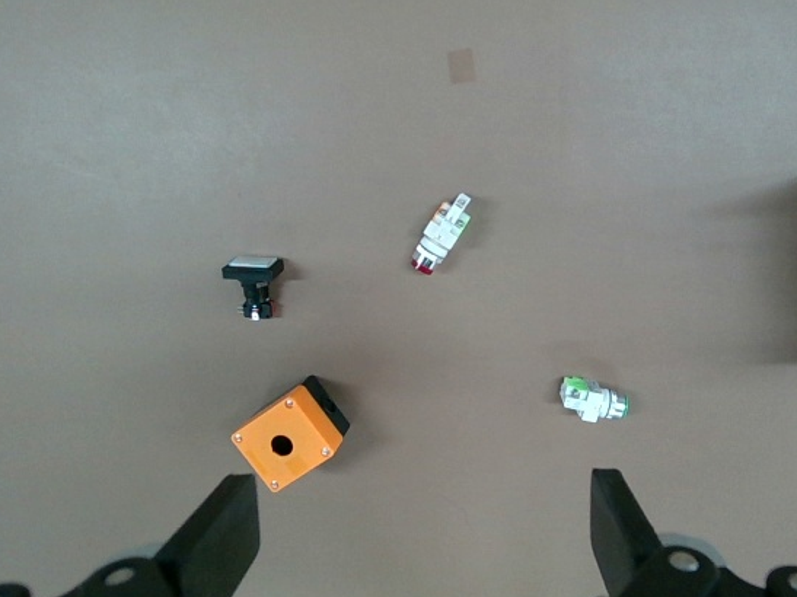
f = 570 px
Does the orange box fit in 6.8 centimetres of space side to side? No.
